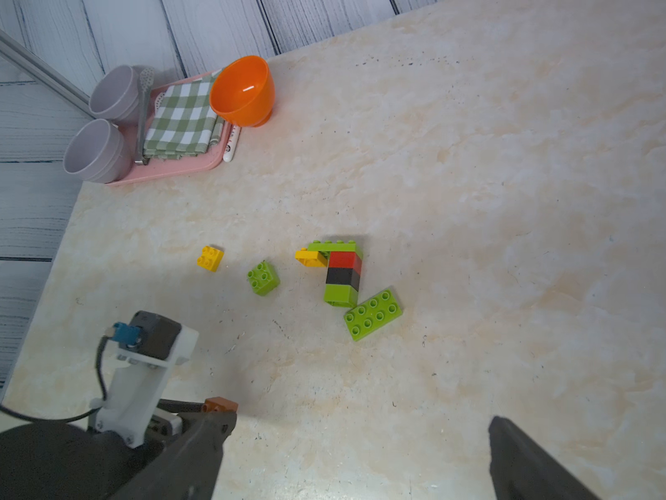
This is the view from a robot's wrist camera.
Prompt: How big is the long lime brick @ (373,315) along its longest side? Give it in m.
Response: About 0.064 m.

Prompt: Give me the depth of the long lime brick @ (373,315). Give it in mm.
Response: That's 322 mm.

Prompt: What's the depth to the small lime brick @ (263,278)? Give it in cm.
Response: Somewhere near 36.7 cm.

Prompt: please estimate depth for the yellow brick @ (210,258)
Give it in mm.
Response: The yellow brick @ (210,258) sits about 420 mm away.

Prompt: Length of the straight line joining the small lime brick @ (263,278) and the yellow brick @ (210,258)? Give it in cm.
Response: approx 11.3 cm

